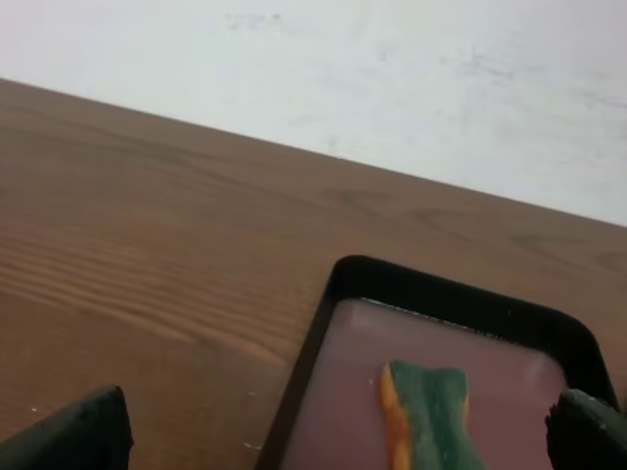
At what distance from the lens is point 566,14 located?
0.498 metres

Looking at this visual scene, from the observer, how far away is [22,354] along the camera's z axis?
0.296 m

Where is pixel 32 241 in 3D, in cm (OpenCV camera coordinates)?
(-21.1, 0.5, 38.4)

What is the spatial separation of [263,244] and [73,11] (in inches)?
15.21

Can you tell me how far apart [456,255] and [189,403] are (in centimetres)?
28.8

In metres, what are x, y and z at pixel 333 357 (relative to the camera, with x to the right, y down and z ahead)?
(0.013, 0.080, 0.323)

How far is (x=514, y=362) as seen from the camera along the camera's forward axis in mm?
347

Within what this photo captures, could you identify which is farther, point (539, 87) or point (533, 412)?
point (539, 87)

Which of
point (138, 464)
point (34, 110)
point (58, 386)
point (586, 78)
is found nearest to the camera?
point (138, 464)

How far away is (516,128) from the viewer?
1.849ft

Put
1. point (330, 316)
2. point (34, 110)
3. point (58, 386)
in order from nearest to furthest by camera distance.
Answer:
point (58, 386), point (330, 316), point (34, 110)

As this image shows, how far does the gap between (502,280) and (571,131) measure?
230mm

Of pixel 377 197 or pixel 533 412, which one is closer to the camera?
pixel 533 412

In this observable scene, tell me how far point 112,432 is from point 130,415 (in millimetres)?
202

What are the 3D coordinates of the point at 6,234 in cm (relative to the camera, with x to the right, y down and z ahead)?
(-23.2, -0.1, 38.6)

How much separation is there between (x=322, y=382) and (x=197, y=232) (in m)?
0.188

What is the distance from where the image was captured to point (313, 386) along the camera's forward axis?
11.80 inches

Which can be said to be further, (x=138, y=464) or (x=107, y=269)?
(x=107, y=269)

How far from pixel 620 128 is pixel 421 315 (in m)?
0.366

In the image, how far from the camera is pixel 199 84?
1.979 feet

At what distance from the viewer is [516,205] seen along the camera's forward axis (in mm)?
593

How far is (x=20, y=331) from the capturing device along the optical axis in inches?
12.19

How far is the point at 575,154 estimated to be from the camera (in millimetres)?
567
